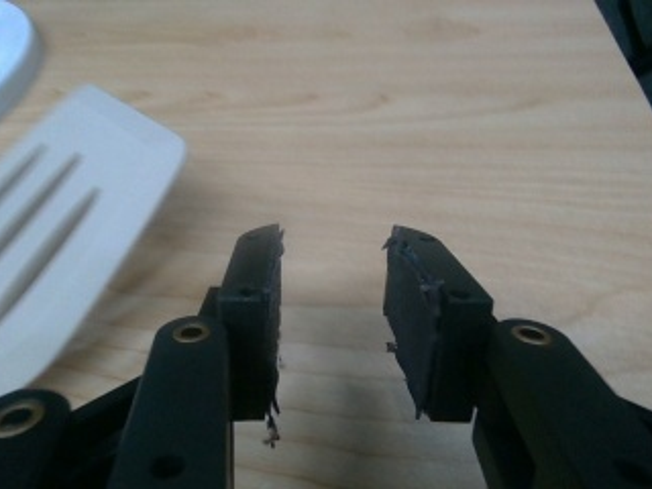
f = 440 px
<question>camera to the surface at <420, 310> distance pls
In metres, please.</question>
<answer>0.082 m.</answer>
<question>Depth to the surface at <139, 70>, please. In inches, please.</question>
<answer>9.0 in.</answer>
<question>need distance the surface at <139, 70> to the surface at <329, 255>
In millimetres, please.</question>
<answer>161 mm.</answer>
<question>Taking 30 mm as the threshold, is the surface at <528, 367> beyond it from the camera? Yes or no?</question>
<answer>Yes.</answer>
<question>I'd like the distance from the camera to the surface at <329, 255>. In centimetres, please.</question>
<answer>15.1 cm.</answer>
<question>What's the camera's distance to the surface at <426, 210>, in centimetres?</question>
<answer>16.2 cm.</answer>
